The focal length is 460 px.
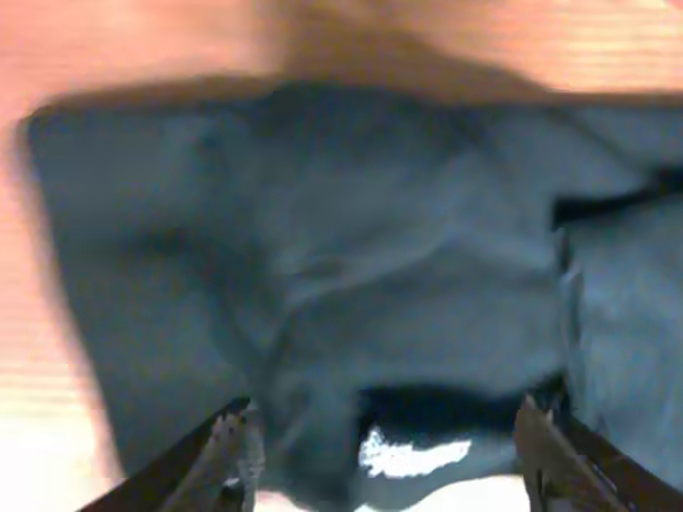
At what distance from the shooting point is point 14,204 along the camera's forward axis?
0.199m

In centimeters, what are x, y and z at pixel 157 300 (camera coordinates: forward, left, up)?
(20.8, 7.9, -1.9)

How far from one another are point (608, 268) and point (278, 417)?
16.2cm

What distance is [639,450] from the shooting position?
208 millimetres

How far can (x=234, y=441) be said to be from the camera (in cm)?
8.2

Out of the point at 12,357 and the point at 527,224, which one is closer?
the point at 527,224

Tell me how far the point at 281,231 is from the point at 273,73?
0.063 metres

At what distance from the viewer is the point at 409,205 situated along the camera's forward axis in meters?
0.187

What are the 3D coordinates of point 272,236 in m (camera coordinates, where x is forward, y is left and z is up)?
(0.197, 0.028, 0.008)

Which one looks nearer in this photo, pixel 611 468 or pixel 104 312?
pixel 611 468

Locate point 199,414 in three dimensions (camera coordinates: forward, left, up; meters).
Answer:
(0.221, 0.065, -0.073)

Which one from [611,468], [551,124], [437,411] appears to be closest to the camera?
[611,468]

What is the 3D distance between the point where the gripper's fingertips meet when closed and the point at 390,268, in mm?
110

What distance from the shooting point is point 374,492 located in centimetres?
20.9

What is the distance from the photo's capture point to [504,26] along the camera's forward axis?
0.179 metres

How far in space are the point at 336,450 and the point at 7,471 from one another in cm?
15.6

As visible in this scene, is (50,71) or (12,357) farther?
(12,357)

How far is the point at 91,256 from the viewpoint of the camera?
0.671ft

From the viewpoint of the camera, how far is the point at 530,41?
0.593ft

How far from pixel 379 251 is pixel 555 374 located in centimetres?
10.6

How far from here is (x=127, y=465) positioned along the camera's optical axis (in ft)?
0.743

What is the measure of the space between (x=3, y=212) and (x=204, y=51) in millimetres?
105

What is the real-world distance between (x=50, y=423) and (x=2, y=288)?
2.65 inches

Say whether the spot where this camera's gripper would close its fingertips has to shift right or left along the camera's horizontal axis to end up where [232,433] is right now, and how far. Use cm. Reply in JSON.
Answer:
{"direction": "left", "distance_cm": 2.8}

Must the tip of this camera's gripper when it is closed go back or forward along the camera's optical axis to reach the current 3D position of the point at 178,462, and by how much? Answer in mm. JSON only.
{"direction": "back", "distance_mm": 28}

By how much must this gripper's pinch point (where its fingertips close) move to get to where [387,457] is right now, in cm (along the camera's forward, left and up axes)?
(10.7, -1.1, -5.5)

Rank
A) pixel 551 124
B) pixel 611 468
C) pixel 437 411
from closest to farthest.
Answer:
pixel 611 468 → pixel 551 124 → pixel 437 411
